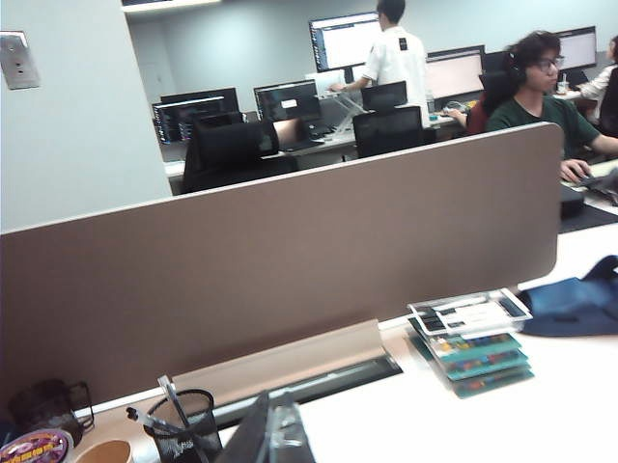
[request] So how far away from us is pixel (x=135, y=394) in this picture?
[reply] ~76.9 centimeters
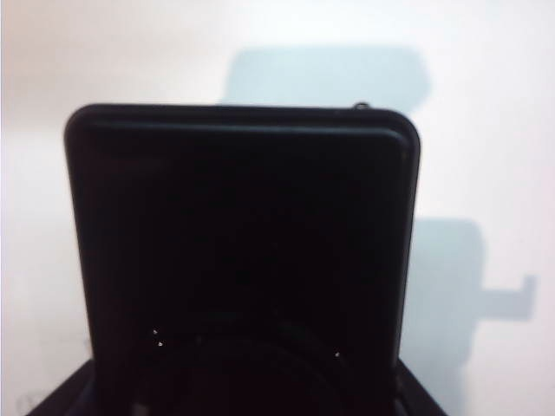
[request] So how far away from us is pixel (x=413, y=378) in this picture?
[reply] ~8.7 centimeters
